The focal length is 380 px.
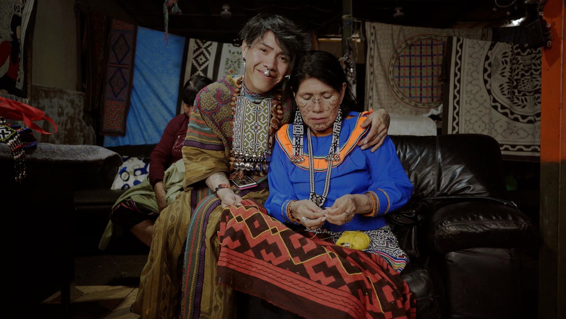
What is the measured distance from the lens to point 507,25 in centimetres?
491

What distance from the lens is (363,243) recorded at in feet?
5.57

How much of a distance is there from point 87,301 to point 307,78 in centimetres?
219

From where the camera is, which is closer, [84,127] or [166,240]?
[166,240]

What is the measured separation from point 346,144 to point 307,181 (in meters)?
0.27

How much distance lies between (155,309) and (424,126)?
3.56m

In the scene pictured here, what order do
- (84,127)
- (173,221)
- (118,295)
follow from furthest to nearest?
1. (84,127)
2. (118,295)
3. (173,221)

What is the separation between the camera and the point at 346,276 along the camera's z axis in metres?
1.42

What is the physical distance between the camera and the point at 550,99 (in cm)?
194

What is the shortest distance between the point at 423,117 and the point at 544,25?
2.55 metres

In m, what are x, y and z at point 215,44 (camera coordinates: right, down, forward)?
(-0.86, -1.46, 4.81)

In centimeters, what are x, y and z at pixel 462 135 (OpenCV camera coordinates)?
(113, -15, 239)

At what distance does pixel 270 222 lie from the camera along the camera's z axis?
1644 mm

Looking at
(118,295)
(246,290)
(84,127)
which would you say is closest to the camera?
(246,290)

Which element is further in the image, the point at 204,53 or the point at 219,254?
the point at 204,53

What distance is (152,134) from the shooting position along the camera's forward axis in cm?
465

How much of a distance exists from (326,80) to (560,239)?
1.40 m

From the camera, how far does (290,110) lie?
217 cm

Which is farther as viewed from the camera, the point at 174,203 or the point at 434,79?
the point at 434,79

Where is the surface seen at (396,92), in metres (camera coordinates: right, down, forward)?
(1.36, -0.80, 4.54)

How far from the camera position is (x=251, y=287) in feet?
5.20

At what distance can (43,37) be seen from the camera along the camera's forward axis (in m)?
3.91

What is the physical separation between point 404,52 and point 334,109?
3087 millimetres
